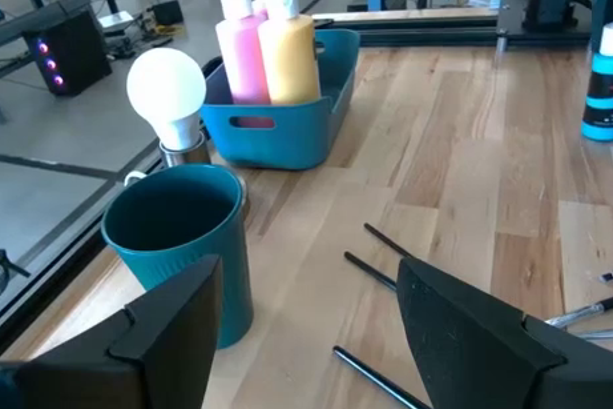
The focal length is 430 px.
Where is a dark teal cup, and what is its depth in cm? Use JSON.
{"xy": [173, 217], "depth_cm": 28.8}
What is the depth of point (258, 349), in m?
0.283
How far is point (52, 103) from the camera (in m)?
3.244
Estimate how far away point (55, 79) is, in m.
3.271
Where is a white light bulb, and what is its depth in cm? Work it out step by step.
Pixel: (168, 87)
Edge pixels: (166, 48), (166, 148)
Apparent size = 148 - 48 = 100 px
Real size ≈ 7.5 cm
Depth = focal length · real size / apparent size = 430 · 7.5 / 100 = 32.2 cm
